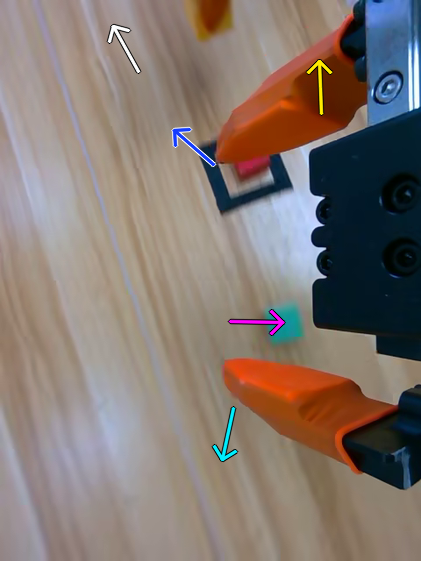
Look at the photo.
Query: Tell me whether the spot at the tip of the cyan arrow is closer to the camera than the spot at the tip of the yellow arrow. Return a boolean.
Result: false
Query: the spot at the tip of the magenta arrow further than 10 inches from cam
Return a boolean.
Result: true
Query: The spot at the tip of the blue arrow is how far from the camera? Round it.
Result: 19 inches
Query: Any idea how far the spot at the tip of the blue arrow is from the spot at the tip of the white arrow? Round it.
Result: 7 inches
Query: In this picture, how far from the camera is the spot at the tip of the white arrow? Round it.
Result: 19 inches
